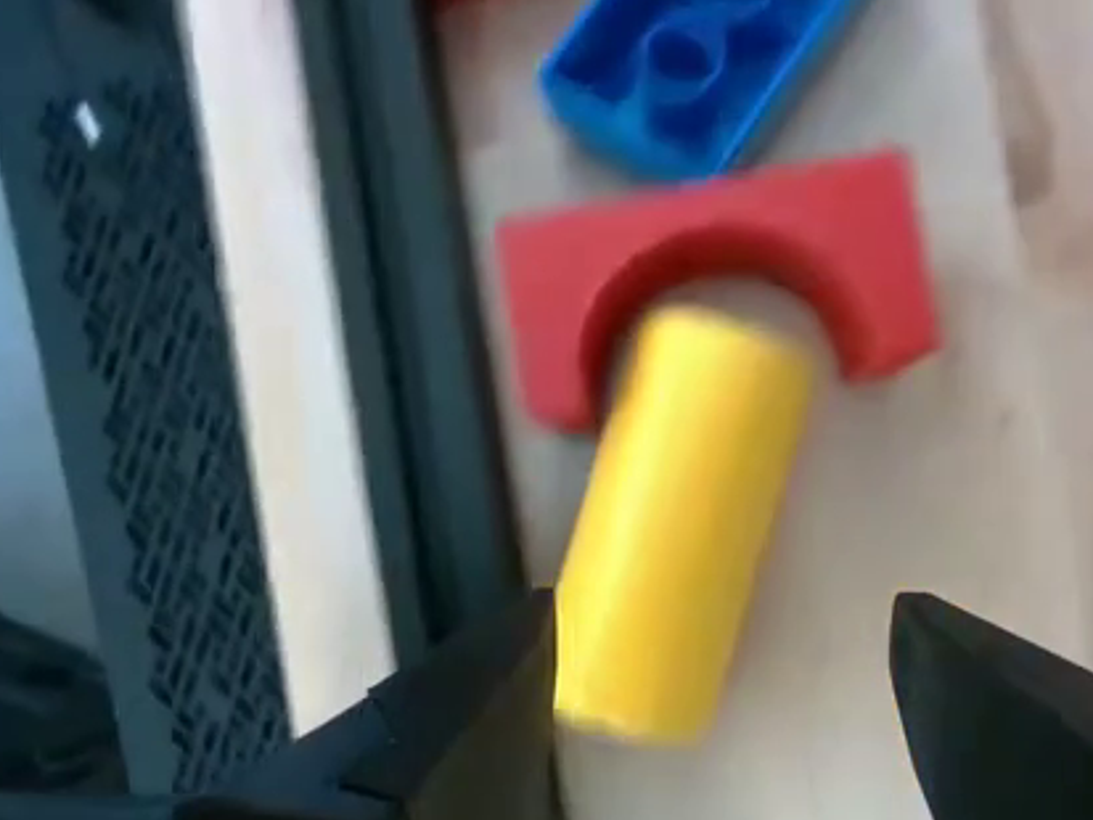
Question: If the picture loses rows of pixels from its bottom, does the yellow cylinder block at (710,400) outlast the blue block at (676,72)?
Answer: no

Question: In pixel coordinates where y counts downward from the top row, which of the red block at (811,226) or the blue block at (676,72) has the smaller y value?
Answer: the blue block

